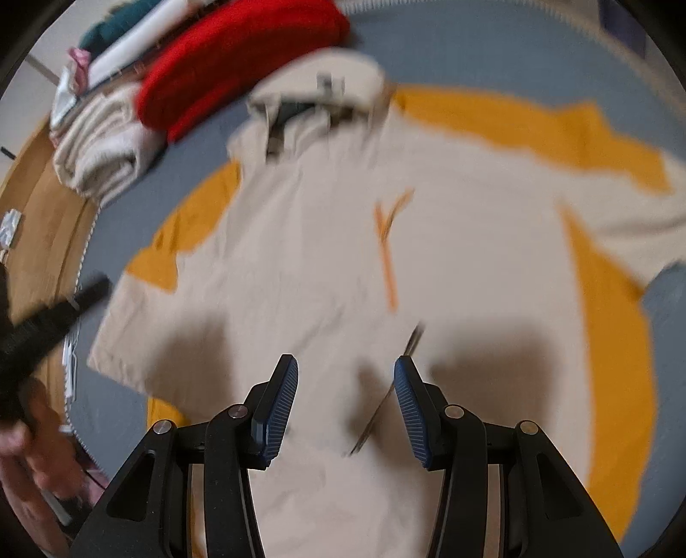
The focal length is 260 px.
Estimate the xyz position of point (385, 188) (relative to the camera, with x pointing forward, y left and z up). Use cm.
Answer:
(23.8, -3.9, 9.8)

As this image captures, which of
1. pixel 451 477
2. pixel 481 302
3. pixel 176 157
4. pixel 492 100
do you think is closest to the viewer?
pixel 451 477

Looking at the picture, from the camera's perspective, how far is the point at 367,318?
0.205 metres

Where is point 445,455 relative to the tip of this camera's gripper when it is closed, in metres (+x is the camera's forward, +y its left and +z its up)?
(-0.068, -0.028, -0.011)

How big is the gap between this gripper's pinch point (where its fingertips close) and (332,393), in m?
0.081

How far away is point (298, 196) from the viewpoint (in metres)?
0.267

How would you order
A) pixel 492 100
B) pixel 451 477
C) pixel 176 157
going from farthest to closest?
pixel 176 157
pixel 492 100
pixel 451 477

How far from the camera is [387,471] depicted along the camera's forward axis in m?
0.160

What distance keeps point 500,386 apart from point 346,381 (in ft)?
0.381

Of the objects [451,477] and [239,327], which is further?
[239,327]

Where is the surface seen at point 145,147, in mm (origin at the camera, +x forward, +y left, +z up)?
(512, 580, 418)

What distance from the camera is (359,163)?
25.5 centimetres

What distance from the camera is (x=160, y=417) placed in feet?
0.867

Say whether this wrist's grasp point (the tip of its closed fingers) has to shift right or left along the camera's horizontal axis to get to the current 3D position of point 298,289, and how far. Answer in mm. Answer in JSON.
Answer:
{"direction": "left", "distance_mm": 43}

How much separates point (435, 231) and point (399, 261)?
0.133 feet

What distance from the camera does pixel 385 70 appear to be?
0.325 meters

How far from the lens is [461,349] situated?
17.2 centimetres

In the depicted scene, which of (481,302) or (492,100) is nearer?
(481,302)

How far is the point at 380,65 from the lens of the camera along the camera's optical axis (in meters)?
0.336

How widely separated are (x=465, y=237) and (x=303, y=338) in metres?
0.160

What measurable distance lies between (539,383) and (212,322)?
315 mm

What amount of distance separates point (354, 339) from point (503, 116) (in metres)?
0.290

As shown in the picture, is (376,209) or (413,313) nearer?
(413,313)

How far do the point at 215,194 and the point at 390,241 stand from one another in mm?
279

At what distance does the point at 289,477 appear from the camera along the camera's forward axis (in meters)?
0.185

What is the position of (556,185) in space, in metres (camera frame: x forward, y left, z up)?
(0.171, -0.197, 0.098)

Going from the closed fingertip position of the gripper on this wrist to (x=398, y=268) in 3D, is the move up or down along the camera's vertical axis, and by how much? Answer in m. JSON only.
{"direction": "up", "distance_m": 0.055}
